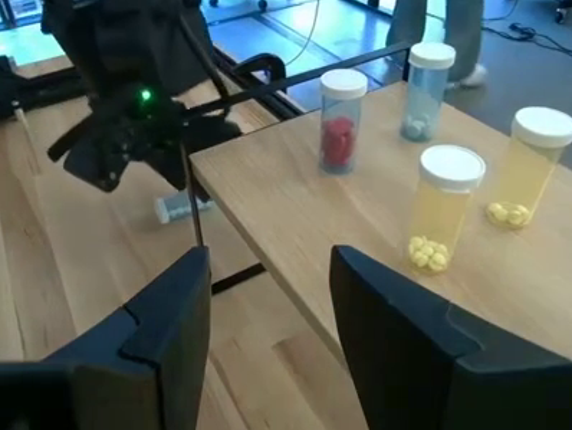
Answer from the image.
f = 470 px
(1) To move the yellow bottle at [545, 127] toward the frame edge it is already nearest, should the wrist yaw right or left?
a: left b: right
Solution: a
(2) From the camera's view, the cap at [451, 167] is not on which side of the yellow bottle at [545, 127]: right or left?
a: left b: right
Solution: b
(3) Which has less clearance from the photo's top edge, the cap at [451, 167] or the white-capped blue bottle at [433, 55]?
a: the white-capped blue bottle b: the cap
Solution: a
